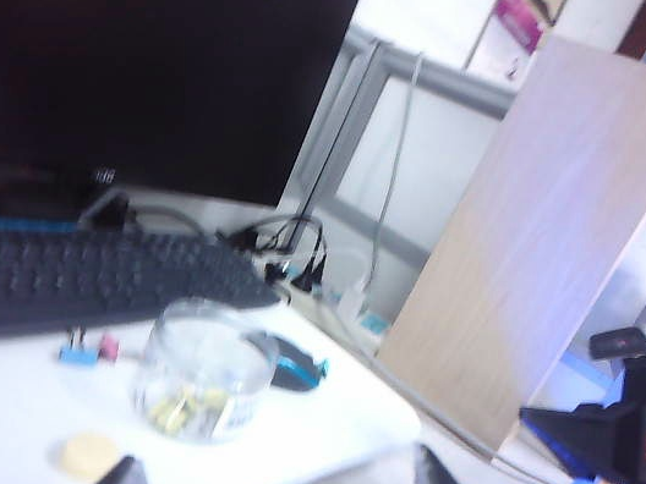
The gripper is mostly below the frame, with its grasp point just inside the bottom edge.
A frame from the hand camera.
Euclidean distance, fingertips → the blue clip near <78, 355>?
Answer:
382 millimetres, roughly.
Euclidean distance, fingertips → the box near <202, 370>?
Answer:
306 millimetres, roughly.
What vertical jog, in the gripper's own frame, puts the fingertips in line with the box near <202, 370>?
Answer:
Shift 185 millimetres down.
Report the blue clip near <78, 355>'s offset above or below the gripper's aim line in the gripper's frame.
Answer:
It's 202 millimetres down in the gripper's frame.
